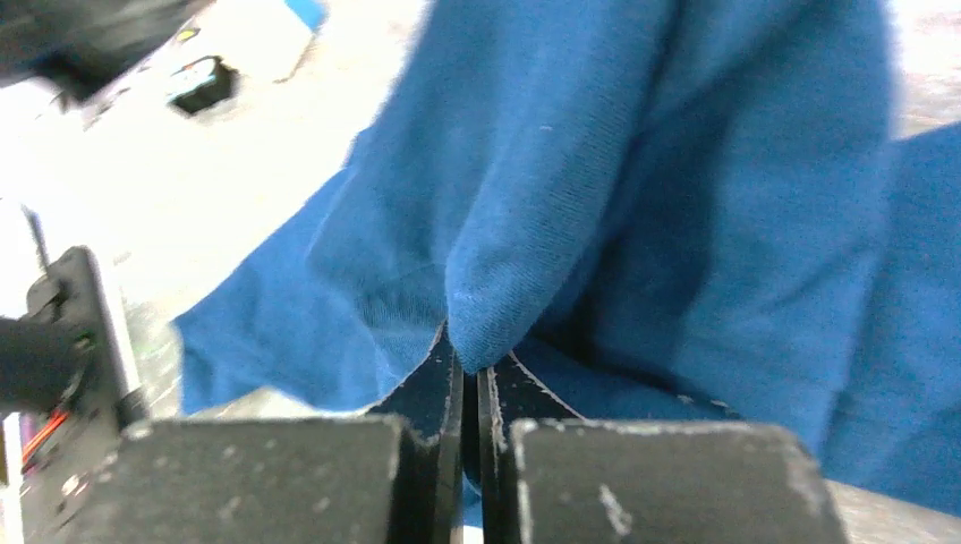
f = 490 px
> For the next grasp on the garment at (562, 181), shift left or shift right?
Right.
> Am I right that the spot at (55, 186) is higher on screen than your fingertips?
Yes.
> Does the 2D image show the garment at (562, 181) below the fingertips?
No.
